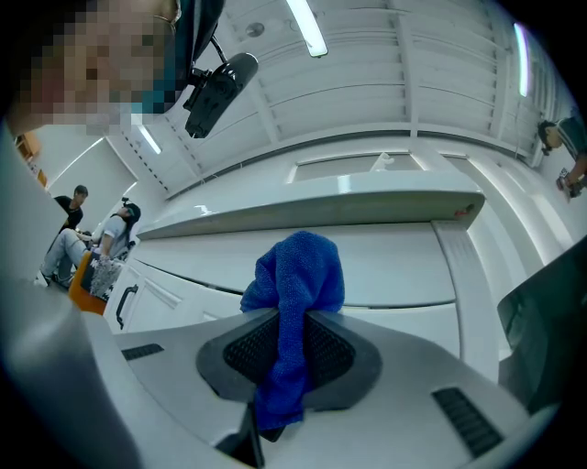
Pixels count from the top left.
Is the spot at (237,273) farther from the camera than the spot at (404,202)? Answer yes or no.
Yes.
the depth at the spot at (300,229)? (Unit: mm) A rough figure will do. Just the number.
181
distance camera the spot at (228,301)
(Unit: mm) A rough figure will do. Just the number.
144
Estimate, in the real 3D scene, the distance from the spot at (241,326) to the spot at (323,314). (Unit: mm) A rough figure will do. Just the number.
56
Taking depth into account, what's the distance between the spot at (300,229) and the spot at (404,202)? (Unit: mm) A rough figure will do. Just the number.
127
